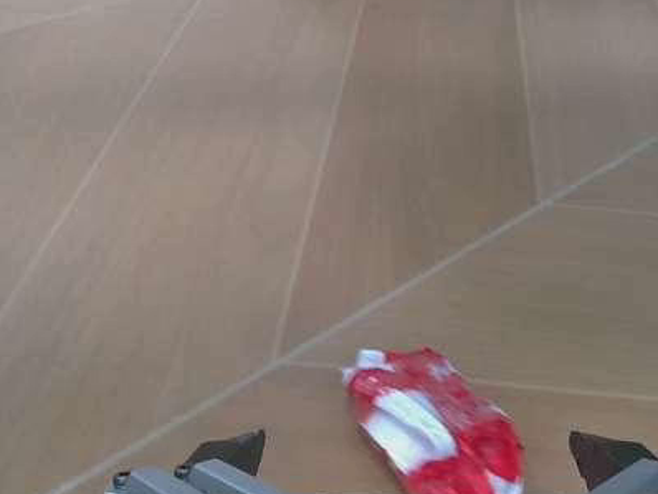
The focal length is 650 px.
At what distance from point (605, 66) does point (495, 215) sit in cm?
22.1

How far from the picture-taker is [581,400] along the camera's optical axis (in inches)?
11.60

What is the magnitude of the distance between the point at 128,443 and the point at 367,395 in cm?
10.8

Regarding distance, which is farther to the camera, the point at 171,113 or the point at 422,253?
the point at 171,113

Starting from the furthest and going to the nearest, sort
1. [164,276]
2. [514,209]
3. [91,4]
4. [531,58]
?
[91,4]
[531,58]
[514,209]
[164,276]

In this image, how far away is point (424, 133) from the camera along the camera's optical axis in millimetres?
455

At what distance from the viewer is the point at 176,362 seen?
315 mm

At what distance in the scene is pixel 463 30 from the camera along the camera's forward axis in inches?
22.24

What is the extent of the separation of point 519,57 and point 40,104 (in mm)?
365

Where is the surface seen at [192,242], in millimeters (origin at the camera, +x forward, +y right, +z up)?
(375, -76, 2)

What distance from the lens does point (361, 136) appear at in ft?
1.481

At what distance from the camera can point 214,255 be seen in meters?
0.368

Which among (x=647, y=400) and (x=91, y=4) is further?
(x=91, y=4)

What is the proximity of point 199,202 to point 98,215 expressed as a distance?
0.057 metres

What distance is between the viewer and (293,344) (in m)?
0.322

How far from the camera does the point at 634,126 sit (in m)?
0.460

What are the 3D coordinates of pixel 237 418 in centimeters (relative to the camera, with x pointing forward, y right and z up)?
(29.2, -4.1, -7.8)

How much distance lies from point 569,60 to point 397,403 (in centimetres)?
38.8

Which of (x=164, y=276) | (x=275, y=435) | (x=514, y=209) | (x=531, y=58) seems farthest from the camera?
(x=531, y=58)

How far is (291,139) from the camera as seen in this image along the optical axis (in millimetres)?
447

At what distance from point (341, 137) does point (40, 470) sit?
27.4 cm

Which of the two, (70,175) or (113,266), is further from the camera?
(70,175)

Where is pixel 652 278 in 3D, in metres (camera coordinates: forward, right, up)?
(0.352, 0.183, -0.018)
